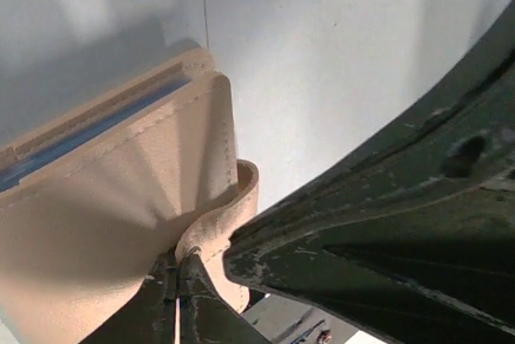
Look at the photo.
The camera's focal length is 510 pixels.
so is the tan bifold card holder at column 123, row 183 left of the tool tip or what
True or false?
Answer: true
